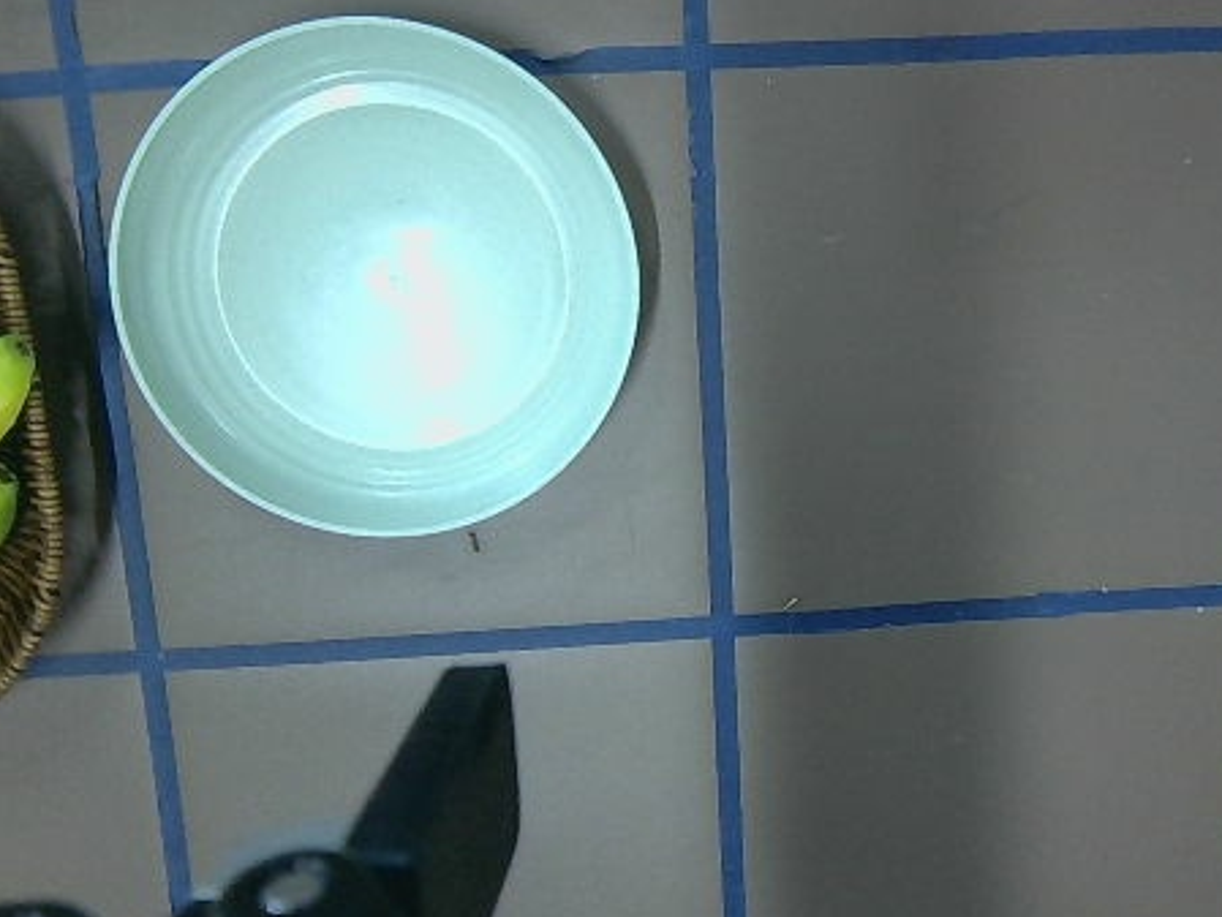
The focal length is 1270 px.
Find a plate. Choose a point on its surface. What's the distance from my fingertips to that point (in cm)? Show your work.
Where the fingertips would meet: at (893, 685), depth: about 15.9 cm
Plate: at (374, 246), depth: about 49.6 cm
Forward = object depth - fingertip depth = 49.6 - 15.9 = 33.7 cm
Right of the fingertips: about -17.8 cm
Down from the fingertips: about -8.9 cm
Straight-line distance = sqrt(forward^2 + right^2 + down^2) = sqrt(33.7^2 + (-17.8)^2 + (-8.9)^2) = 39.1 cm
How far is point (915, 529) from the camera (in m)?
0.54
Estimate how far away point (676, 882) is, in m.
0.56
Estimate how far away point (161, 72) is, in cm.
48.6
